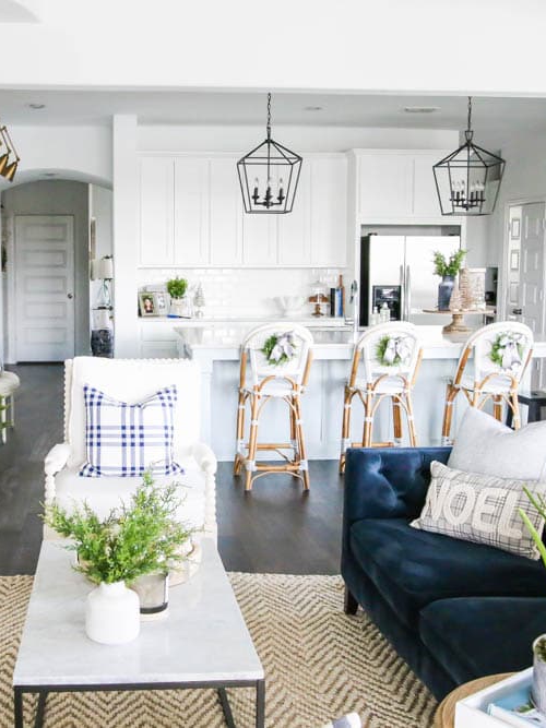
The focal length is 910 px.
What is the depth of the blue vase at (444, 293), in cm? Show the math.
Edge pixels: (448, 275), (441, 311)
Real size ≈ 35.4 cm
Size in the image = √((448 − 441)² + (311 − 275)²) = 37 px
Depth = focal length × real size ÷ size in the image = 910 × 35.4 ÷ 37 = 870.6 cm
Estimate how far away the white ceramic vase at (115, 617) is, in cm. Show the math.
Edge pixels: (112, 582), (112, 645)
Real size ≈ 17.0 cm
Size in the image = 645 − 582 = 63 px
Depth = focal length × real size ÷ size in the image = 910 × 17.0 ÷ 63 = 245.6 cm
